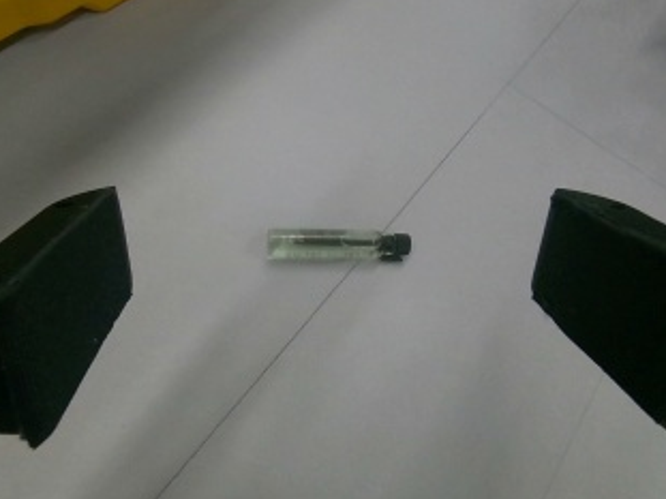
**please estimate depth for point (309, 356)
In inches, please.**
5.9 inches

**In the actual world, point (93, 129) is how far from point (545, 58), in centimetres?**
21.0 centimetres

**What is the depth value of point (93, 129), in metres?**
0.172 metres

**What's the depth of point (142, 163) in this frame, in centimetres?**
16.9 centimetres

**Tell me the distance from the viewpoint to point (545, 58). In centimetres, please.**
23.3 centimetres

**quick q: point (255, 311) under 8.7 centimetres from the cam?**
no

